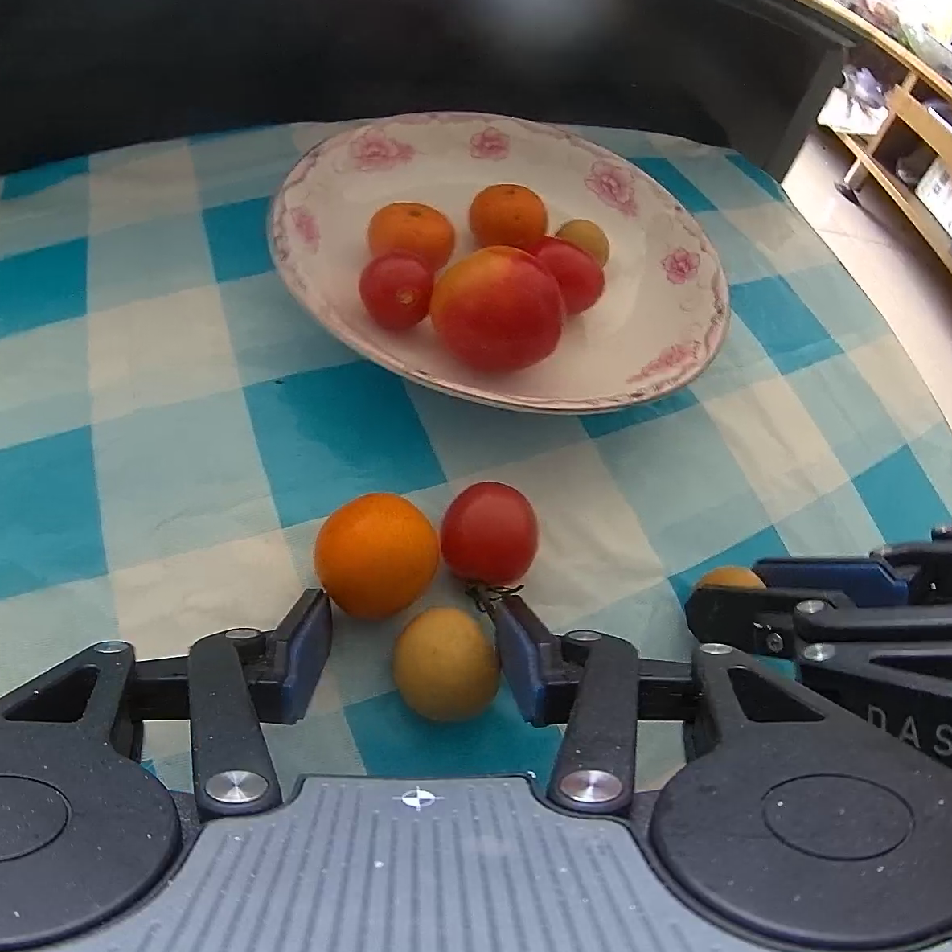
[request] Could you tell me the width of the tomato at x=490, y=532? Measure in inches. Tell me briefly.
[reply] The tomato at x=490, y=532 has a width of 1.1 inches.
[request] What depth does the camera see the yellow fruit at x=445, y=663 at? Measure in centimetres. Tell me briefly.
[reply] Relative to the camera, the yellow fruit at x=445, y=663 sits at a depth of 13.8 centimetres.
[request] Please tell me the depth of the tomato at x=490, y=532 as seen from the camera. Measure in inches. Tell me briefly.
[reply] Measured from the camera, the tomato at x=490, y=532 is 6.4 inches away.
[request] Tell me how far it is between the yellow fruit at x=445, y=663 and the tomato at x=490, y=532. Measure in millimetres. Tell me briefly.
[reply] The distance of the yellow fruit at x=445, y=663 from the tomato at x=490, y=532 is about 41 millimetres.
